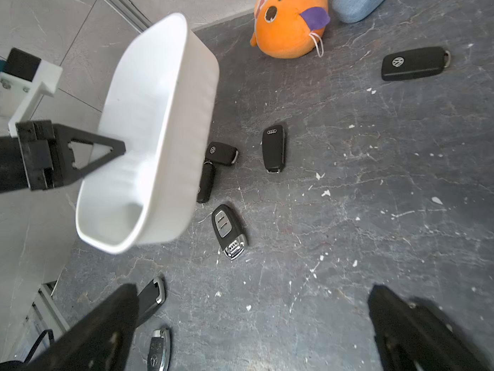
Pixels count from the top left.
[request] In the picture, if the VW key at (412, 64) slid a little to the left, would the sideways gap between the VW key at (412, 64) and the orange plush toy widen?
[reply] no
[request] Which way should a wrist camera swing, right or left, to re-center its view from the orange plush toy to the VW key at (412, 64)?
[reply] right
